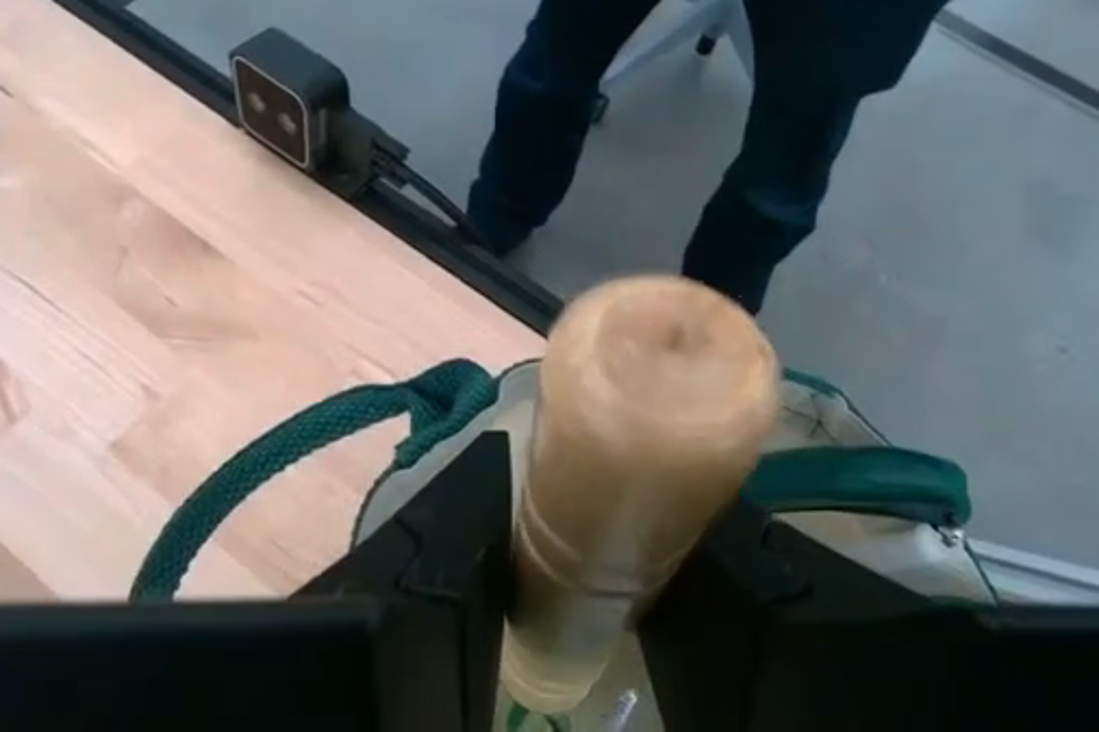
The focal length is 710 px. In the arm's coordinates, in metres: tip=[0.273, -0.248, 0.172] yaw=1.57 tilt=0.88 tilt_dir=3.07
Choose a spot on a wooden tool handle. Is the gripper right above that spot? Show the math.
Wooden tool handle: pixel (637, 459)
Where the gripper would land: (565, 470)
Gap right in the image ≈ -0.003 m
Gap up in the image ≈ -0.018 m
Image right, in the arm's axes = (cos(yaw), sin(yaw)) = (cos(1.57), sin(1.57)) = (0.001, 1.000)
Image up, in the arm's axes = (-sin(yaw), cos(yaw)) = (-1.000, 0.001)
Move = gap right × image right + gap up × image up = -0.003 × (0.001, 1.000) + (-0.018) × (-1.000, 0.001) = (0.018, -0.003) m
Target = tip + move = (0.273, -0.248) + (0.018, -0.003) = (0.291, -0.251) m
Length of the move = √(0.018² + (-0.003)²) = 0.018 m
Lined up (within 0.02 m)? 0.018 < 0.02, so yes
